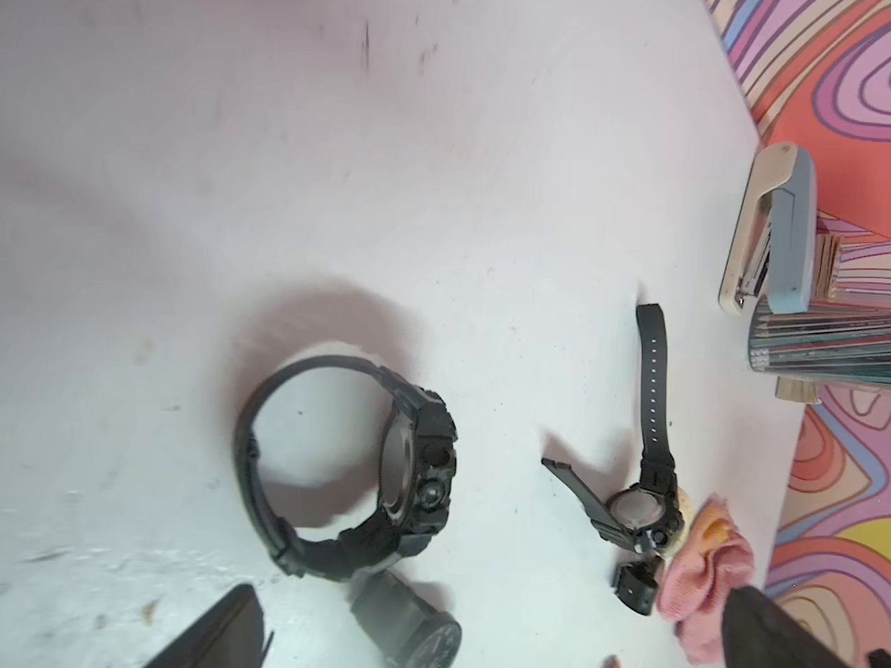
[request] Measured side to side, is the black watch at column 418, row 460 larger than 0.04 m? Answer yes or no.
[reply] yes
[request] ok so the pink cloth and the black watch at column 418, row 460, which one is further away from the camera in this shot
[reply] The pink cloth, it's more distant.
